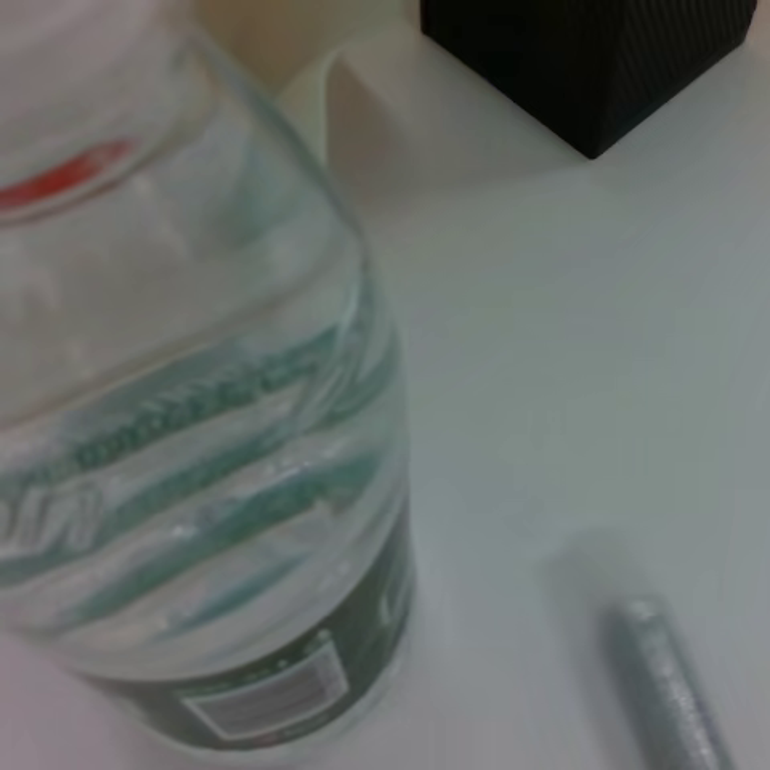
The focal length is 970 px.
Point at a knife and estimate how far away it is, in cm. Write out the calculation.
Position in the image: (666, 682)
Edges: (624, 705), (695, 678)
Size in pixels = √((695 - 624)² + (705 - 678)²) = 76 px
Actual size ≈ 1.6 cm
Depth = focal length × actual size / size in pixels = 970 × 1.6 / 76 = 20.4 cm
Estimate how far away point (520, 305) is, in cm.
24.8
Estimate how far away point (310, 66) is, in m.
0.25
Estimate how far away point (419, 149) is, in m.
0.27
